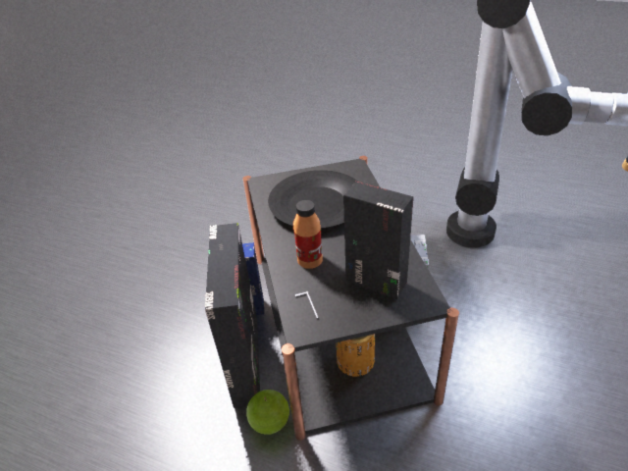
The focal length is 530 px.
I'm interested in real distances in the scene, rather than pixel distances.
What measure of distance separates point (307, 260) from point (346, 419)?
11.98 inches

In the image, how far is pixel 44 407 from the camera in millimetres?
1029

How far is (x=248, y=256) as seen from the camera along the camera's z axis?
1.068 metres

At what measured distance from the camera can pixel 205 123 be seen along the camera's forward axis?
1897 millimetres

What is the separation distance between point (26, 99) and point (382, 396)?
193.2cm

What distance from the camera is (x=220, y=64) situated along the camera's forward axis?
231.2 centimetres

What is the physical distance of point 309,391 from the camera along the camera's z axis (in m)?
1.009

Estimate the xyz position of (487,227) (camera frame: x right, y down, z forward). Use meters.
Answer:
(0.432, -0.021, 1.310)

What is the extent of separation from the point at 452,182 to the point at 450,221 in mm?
232

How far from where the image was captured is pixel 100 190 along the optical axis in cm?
160.1

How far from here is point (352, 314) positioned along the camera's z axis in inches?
32.90

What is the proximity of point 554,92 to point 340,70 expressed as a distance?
1.316 meters

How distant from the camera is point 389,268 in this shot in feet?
2.692

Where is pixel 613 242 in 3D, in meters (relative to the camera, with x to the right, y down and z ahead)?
(0.738, 0.018, 1.290)

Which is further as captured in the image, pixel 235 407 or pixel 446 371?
pixel 235 407

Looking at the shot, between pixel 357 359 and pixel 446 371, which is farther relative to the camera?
pixel 357 359

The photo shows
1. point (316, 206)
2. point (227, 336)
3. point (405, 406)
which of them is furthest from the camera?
point (316, 206)

